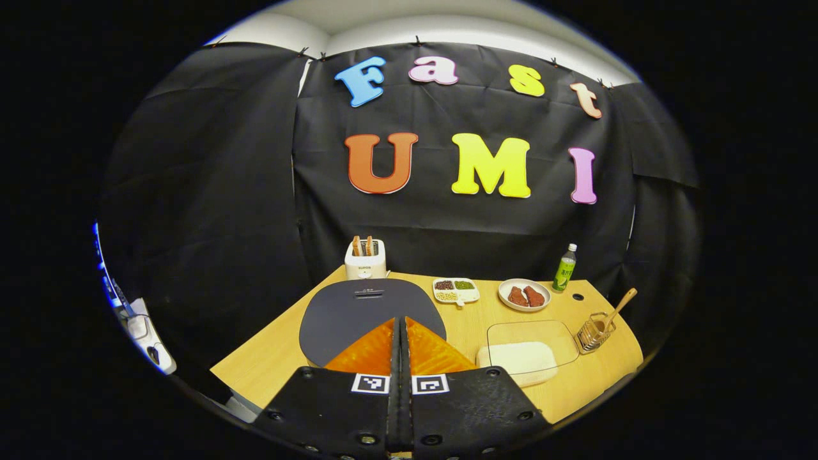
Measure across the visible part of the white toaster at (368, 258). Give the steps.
Real span ≈ 11.8 cm
Opposite edges: (344, 260), (385, 258)
Apparent span = √((385 - 344)² + (260 - 258)²) = 41 px
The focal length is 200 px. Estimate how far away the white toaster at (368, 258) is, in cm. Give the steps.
Depth = focal length · real span / apparent span = 200 · 11.8 / 41 = 57.6 cm
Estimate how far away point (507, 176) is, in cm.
75.4
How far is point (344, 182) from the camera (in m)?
0.843
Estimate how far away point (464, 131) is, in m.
0.740
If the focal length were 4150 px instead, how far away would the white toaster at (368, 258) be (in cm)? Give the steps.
Depth = focal length · real span / apparent span = 4150 · 11.8 / 41 = 1194.4 cm
